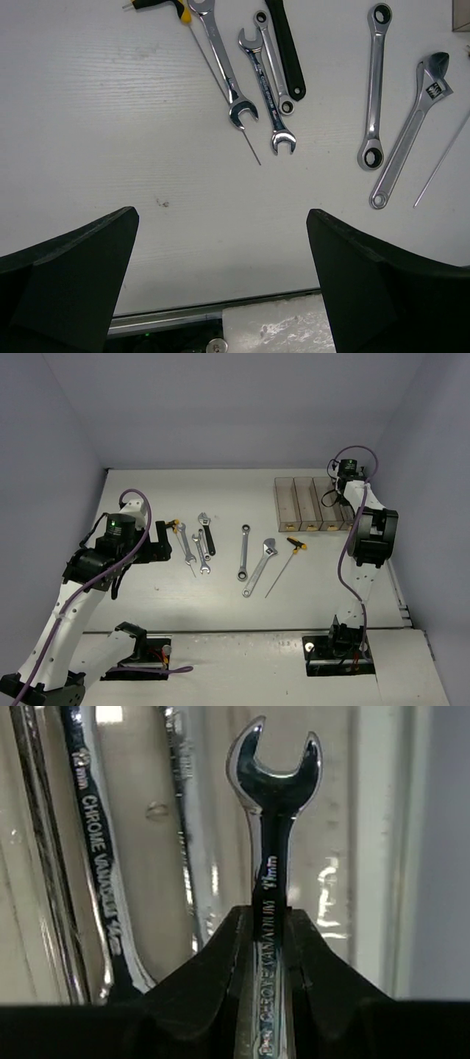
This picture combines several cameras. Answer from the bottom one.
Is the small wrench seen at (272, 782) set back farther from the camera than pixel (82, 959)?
No

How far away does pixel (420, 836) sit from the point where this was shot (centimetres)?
25.9 centimetres

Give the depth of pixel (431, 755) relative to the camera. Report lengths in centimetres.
24.2 centimetres

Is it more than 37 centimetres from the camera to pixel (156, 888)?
No

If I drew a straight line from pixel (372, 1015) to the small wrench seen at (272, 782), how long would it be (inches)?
3.9 inches

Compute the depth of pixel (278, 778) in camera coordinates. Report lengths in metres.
0.132 metres

